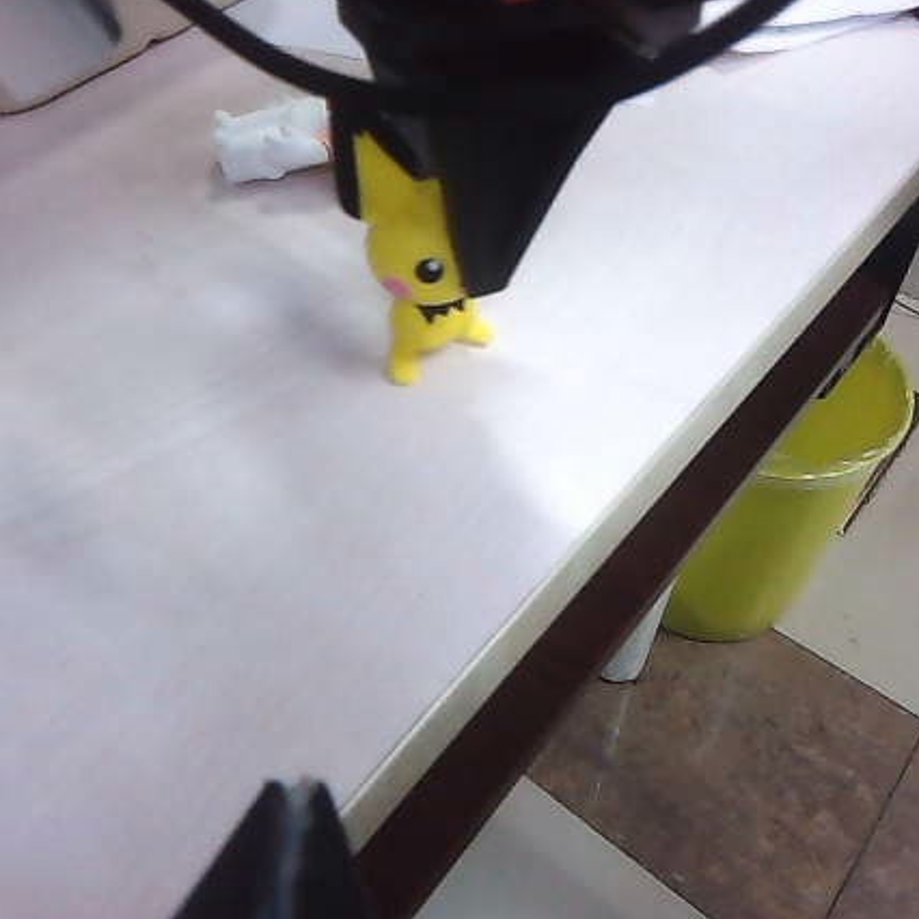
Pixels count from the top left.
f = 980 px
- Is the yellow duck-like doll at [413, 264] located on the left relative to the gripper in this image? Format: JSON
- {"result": false}
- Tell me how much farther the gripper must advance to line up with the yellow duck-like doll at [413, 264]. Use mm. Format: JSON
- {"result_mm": 153}
